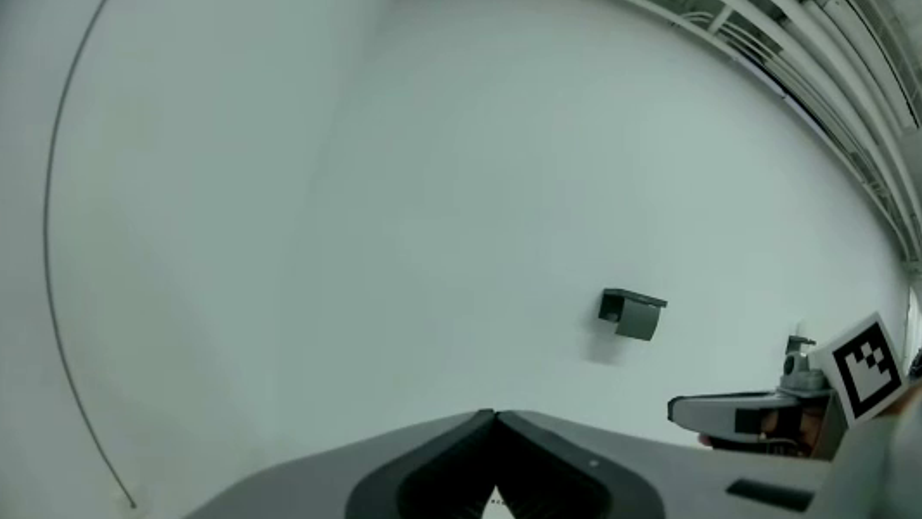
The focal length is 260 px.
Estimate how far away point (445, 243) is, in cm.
81.0
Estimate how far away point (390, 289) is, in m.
0.794
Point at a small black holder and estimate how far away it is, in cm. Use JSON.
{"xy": [633, 310], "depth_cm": 73.6}
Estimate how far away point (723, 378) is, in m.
0.864
